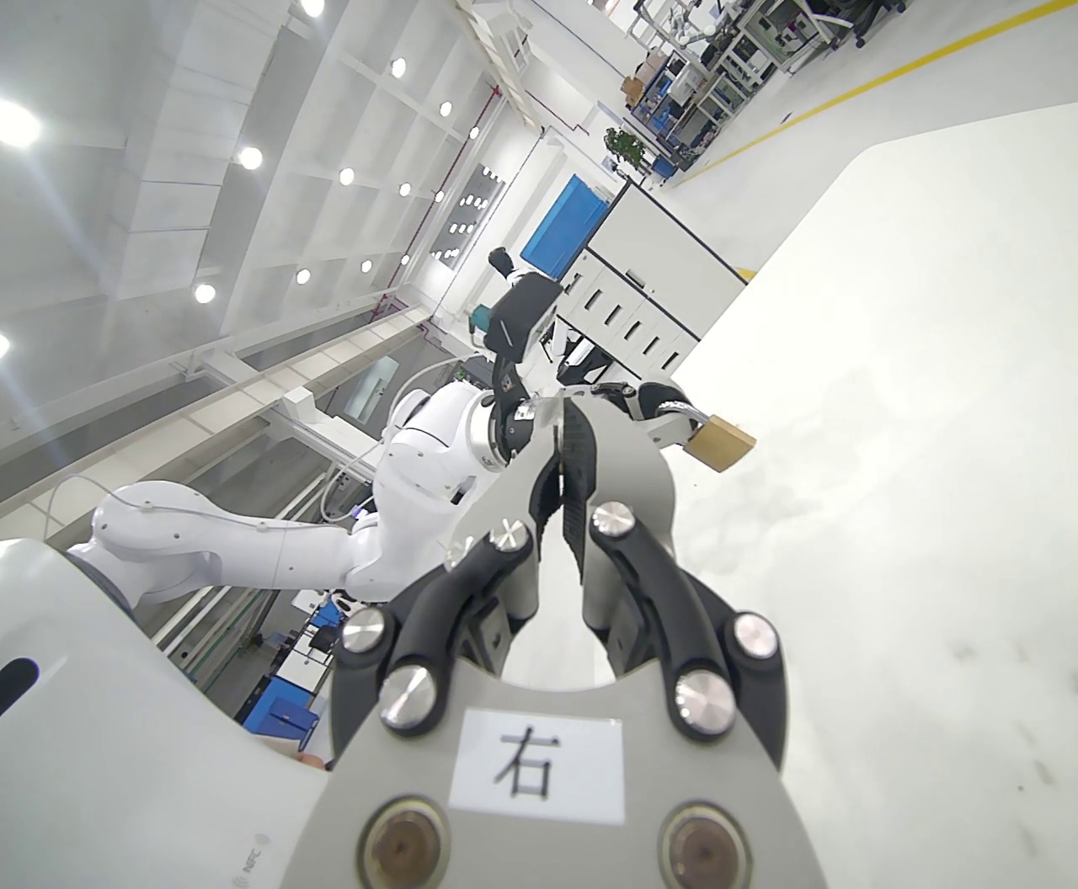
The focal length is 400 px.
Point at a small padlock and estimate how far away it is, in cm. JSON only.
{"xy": [717, 443], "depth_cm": 27.4}
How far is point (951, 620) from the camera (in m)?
0.165
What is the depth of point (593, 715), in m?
0.067
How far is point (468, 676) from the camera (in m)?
0.075
